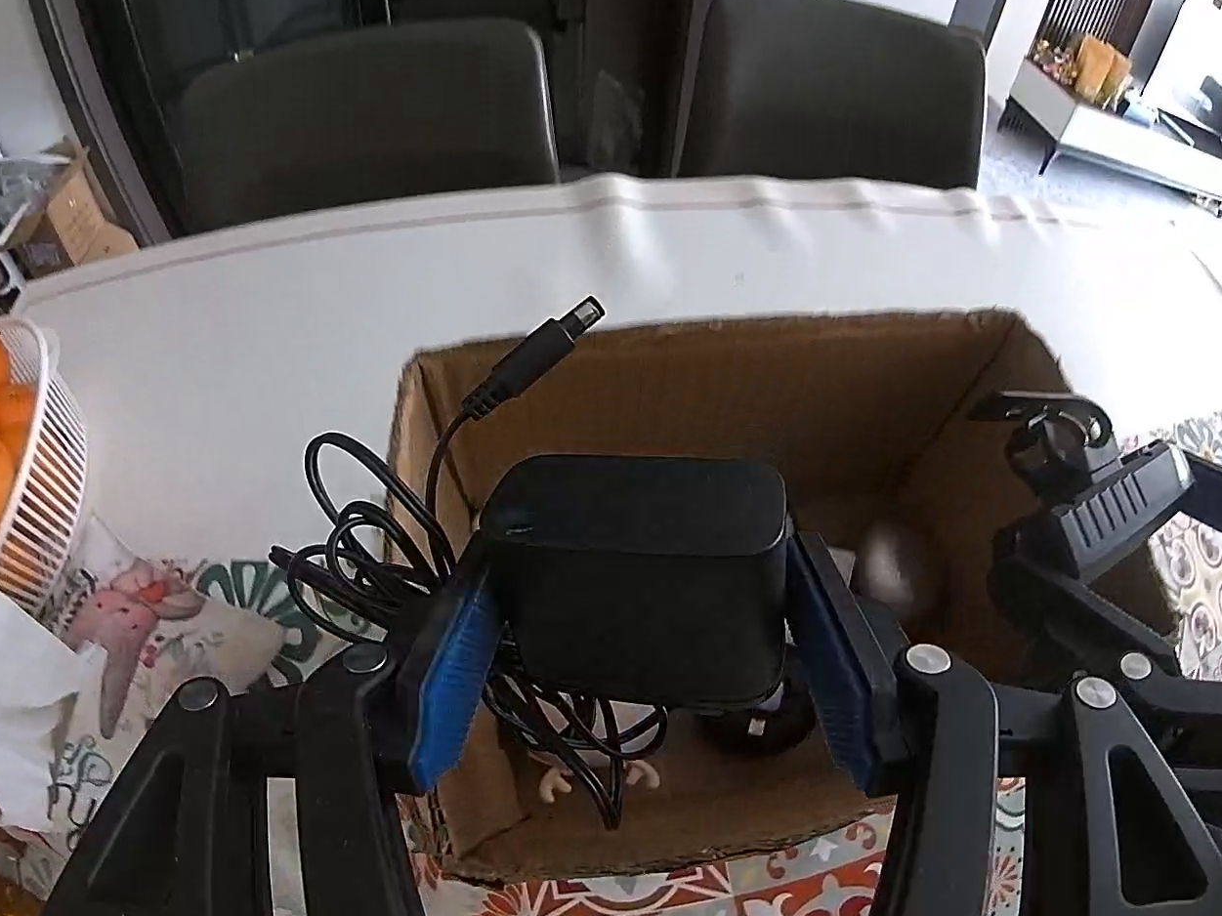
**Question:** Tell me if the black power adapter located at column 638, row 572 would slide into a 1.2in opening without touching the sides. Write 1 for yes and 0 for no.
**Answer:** 0

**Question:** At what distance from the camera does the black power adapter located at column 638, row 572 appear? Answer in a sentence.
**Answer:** The range from the camera to the black power adapter located at column 638, row 572 is 9.6cm.

